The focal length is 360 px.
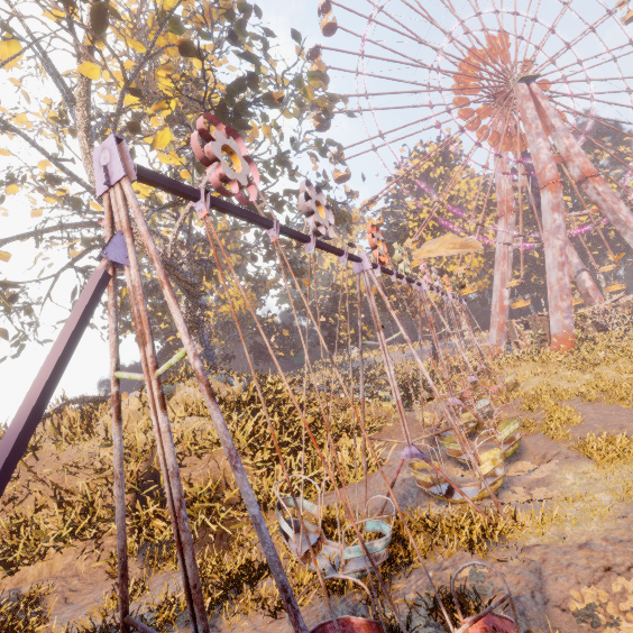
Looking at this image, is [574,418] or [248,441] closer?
[248,441]

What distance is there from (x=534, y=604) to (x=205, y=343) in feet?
72.8

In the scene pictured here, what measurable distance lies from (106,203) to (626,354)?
2578cm

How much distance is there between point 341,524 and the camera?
8.21 m

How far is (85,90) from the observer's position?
15806 millimetres

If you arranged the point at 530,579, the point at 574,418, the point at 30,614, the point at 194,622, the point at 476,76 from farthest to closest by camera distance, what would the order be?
the point at 476,76 > the point at 574,418 > the point at 30,614 > the point at 530,579 > the point at 194,622

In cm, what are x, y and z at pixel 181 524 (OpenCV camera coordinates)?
(-107, 164, 269)

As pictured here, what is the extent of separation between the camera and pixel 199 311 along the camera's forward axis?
81.5 feet

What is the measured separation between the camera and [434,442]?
16143 millimetres

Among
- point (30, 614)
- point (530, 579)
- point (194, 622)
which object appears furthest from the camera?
point (30, 614)

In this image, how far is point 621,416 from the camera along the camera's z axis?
40.4ft

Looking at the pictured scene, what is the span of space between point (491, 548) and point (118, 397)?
709cm

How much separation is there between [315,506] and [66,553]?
25.7 ft

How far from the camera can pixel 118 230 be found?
118 inches

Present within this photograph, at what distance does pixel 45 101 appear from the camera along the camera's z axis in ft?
68.2

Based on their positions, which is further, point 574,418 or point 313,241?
point 574,418

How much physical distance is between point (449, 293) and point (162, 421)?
1814cm

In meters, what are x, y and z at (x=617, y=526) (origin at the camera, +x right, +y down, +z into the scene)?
(5.25, 3.70, 6.35)

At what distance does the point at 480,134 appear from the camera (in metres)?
39.8

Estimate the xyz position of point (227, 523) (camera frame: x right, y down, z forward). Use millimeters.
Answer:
(-2576, 5929, 9875)

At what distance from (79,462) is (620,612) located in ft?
46.9

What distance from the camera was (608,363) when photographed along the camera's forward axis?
2085cm

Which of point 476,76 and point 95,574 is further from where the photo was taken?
point 476,76
